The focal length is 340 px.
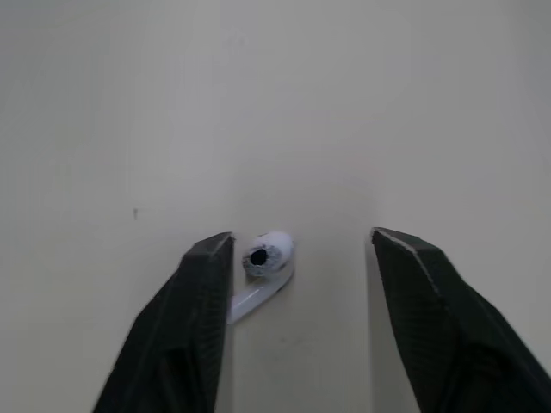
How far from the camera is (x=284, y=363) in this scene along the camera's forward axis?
0.341 ft

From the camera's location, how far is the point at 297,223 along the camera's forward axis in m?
0.11

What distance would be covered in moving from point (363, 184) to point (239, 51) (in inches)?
2.64

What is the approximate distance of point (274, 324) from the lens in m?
0.10

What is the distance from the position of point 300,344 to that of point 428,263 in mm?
51

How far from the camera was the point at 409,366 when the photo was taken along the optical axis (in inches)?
3.08

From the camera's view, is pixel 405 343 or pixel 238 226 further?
pixel 238 226

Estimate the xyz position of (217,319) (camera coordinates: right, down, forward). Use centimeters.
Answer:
(-1.4, 2.7, 7.8)

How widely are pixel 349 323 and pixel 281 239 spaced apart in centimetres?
3.5

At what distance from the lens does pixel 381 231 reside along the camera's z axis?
104mm

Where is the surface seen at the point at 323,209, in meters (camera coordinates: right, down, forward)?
(0.016, 0.001, 0.112)

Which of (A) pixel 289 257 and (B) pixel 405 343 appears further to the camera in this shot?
(A) pixel 289 257

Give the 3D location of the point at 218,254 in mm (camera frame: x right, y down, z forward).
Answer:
(-15, 12, 85)

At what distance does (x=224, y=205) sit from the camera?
110 millimetres

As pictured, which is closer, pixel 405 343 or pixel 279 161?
pixel 405 343

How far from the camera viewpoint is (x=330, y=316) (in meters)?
0.11

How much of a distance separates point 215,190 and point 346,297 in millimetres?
55

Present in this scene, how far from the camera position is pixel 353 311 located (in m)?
0.11

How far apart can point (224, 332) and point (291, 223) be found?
0.04 m

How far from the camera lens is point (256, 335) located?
10.4 cm
